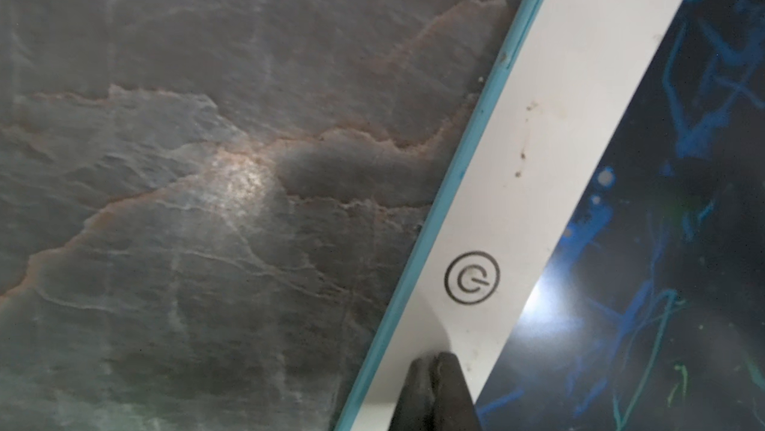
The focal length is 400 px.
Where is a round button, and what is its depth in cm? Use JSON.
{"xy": [471, 275], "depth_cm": 9.3}
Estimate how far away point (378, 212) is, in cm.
9.0
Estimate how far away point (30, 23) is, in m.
0.073
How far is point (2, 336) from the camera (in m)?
0.085
